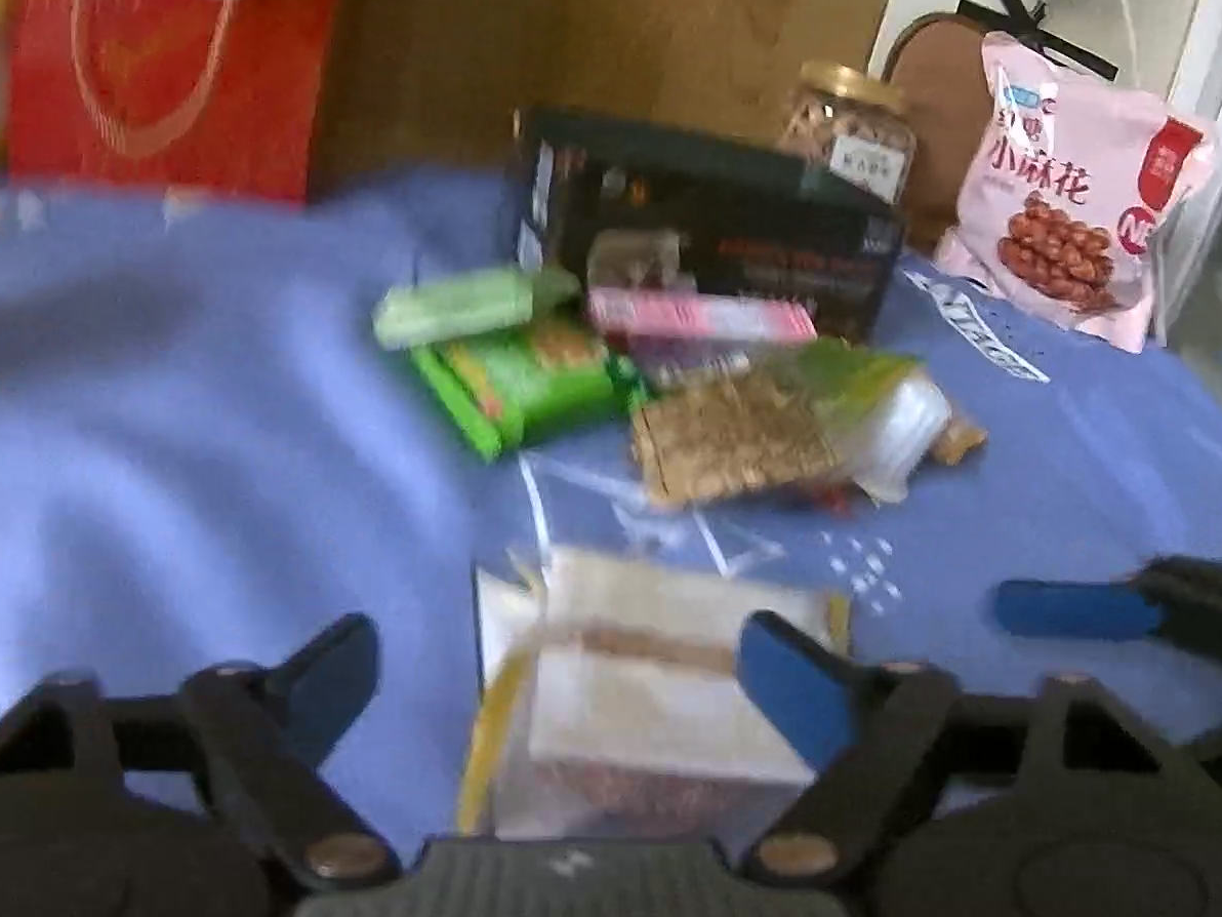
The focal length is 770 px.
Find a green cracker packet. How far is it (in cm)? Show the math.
Pixel: (542, 380)
Edges: (443, 408), (610, 352)
Size in pixels = √((610 - 443)² + (408 - 352)²) = 176 px
True size ≈ 6.8 cm
Depth = focal length × true size / size in pixels = 770 × 6.8 / 176 = 29.8 cm
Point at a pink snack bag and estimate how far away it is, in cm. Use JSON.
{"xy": [1077, 171], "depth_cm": 49.8}
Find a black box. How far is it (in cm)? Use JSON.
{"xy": [628, 204], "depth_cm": 32.2}
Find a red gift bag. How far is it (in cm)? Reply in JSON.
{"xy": [138, 79], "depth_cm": 33.3}
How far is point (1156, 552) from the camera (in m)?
0.308
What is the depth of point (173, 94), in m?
0.344
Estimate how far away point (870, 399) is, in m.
0.280
